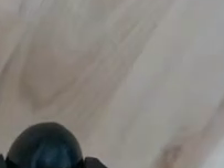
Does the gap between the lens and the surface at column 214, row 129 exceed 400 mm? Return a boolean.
False
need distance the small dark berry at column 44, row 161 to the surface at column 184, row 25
100 mm.
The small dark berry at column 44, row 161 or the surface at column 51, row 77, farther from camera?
The surface at column 51, row 77.
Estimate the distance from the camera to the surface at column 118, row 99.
159 mm.
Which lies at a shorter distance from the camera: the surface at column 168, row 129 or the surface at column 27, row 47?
The surface at column 27, row 47.
